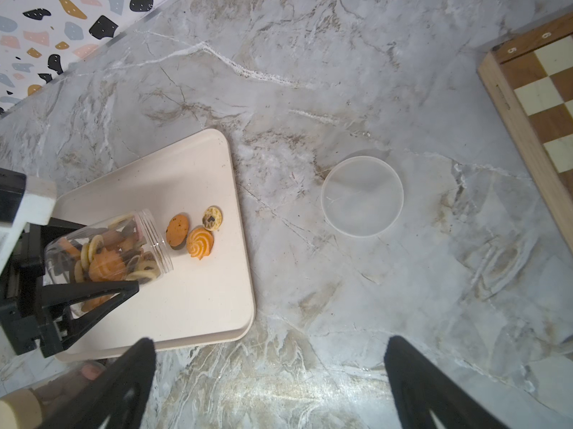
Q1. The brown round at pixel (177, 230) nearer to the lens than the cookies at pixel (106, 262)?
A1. Nope.

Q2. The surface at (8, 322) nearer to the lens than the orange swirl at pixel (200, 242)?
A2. Yep.

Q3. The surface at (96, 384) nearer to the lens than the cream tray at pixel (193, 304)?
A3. Yep.

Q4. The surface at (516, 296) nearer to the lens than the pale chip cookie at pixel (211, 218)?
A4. Yep.

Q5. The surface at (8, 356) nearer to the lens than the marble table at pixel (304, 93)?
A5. Nope.

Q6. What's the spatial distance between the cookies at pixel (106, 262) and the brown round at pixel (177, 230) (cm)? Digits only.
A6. 11.0

